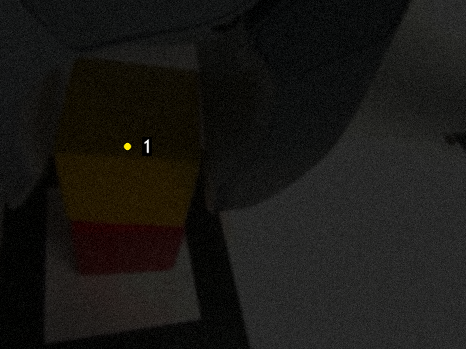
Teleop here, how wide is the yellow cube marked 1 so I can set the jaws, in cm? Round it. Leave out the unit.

4

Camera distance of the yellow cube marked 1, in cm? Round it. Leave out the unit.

11

